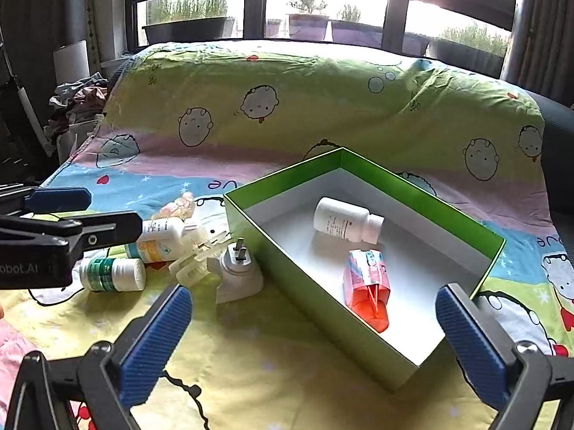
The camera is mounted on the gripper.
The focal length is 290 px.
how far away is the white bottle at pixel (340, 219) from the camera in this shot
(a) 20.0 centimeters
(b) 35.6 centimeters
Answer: b
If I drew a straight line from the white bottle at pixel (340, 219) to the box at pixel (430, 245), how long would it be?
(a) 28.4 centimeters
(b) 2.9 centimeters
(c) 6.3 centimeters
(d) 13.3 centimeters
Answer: d
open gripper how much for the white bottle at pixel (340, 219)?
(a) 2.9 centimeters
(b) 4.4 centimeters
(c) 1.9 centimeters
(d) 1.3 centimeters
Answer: b
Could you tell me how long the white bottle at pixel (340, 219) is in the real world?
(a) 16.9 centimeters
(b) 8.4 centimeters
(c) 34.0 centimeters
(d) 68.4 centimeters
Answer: b
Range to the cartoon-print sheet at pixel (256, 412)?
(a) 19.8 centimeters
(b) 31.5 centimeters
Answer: a
